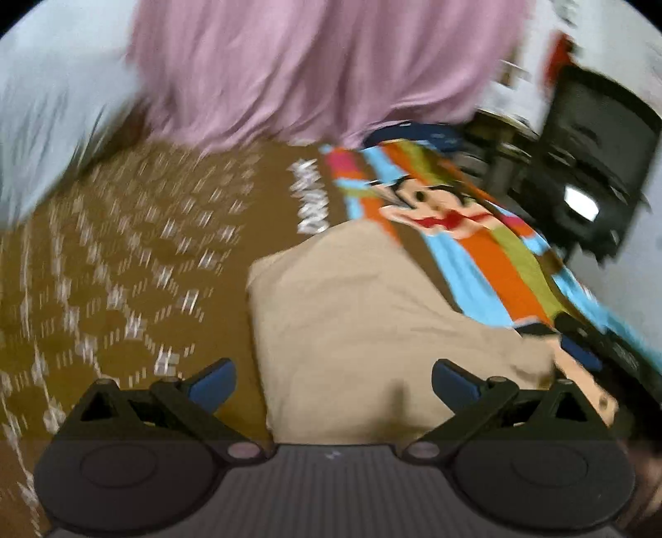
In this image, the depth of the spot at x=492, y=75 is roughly 110.8 cm.
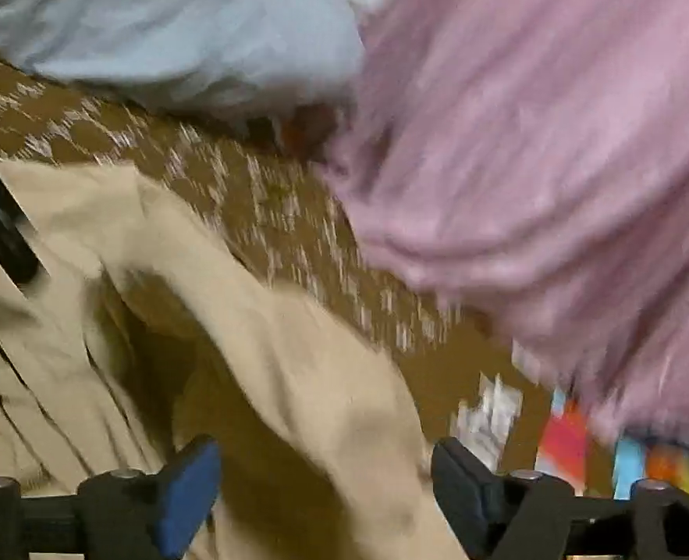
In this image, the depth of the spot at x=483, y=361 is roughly 87.1 cm.
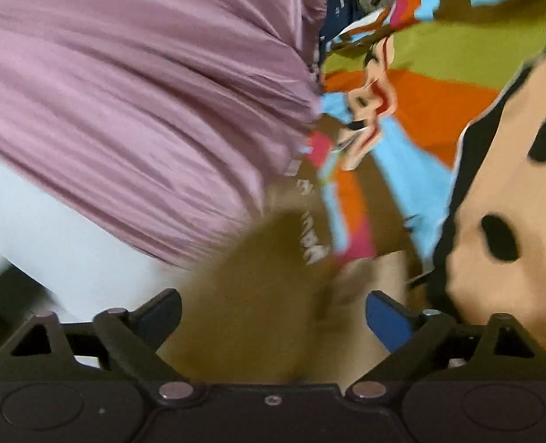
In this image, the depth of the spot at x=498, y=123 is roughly 19.8 cm.
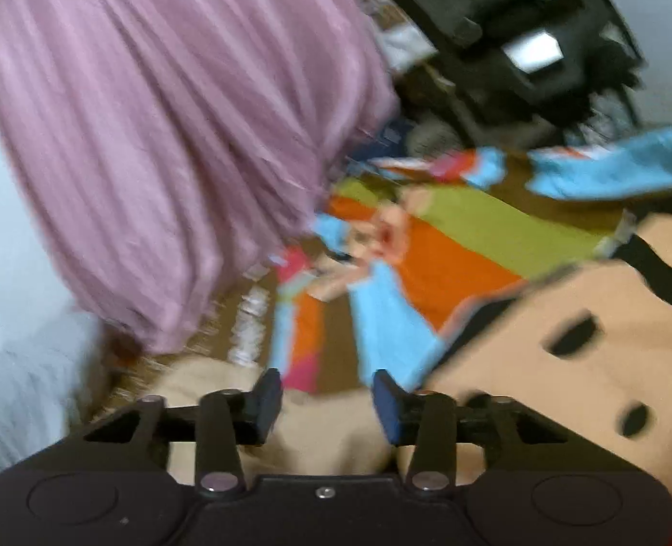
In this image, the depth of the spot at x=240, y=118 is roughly 125.9 cm.
